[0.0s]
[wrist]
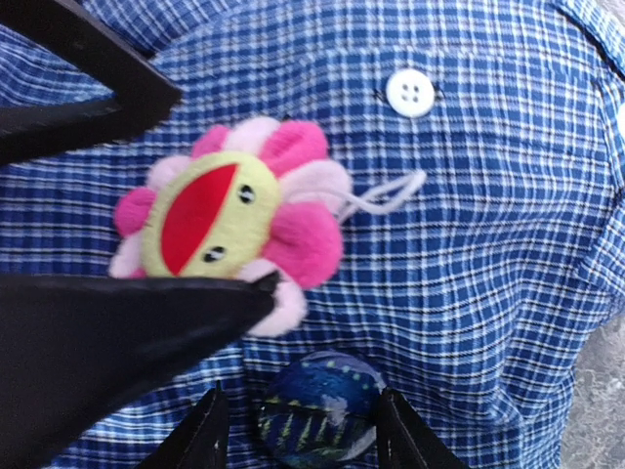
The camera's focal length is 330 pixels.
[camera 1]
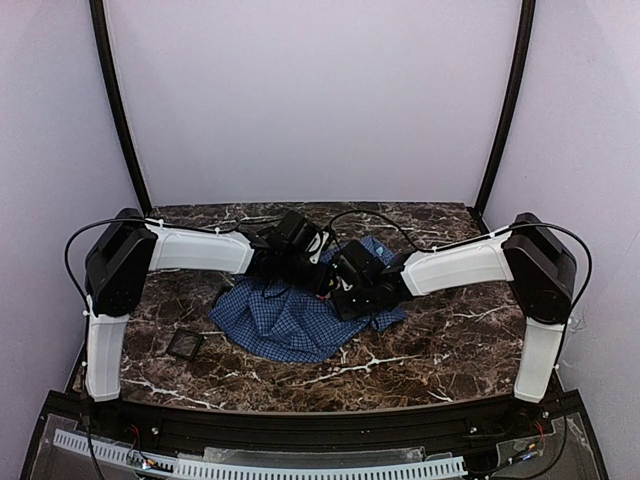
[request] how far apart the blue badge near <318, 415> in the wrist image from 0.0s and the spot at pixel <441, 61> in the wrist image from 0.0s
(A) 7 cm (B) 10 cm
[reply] B
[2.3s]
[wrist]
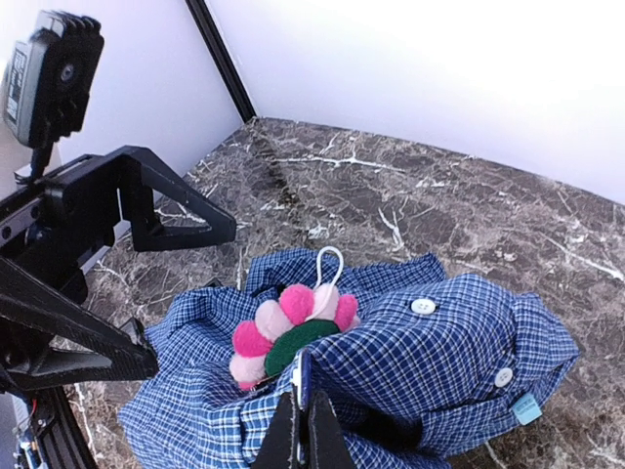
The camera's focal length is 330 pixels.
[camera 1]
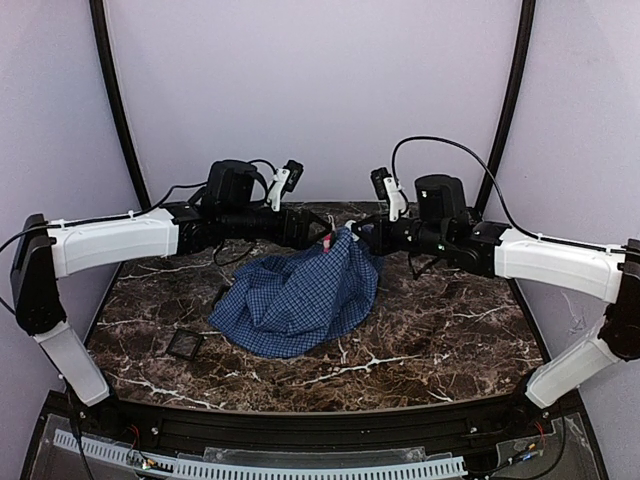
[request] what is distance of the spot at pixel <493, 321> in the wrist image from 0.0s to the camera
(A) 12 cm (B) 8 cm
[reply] B
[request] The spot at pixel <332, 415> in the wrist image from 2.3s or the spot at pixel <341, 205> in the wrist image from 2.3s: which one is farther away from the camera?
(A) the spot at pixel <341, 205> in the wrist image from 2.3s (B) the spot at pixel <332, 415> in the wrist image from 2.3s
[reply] A
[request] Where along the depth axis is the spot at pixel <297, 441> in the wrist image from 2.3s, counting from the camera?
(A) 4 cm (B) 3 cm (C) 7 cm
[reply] C
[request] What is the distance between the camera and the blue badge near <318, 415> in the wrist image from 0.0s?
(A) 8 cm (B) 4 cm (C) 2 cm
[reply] A
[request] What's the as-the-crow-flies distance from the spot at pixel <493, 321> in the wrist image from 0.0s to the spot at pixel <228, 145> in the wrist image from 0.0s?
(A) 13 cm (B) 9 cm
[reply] B
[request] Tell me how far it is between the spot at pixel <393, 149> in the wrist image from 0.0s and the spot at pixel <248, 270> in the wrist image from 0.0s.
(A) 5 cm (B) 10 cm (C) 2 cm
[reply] A
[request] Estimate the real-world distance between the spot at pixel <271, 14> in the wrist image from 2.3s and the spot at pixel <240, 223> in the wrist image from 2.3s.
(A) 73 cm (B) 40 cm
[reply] B
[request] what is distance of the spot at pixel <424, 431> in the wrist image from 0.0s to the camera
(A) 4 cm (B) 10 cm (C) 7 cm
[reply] C
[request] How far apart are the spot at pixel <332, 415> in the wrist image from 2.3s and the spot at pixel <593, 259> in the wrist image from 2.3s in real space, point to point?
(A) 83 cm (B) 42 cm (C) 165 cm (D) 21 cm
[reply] B
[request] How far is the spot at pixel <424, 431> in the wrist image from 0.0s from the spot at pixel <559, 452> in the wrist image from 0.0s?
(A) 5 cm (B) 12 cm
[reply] B
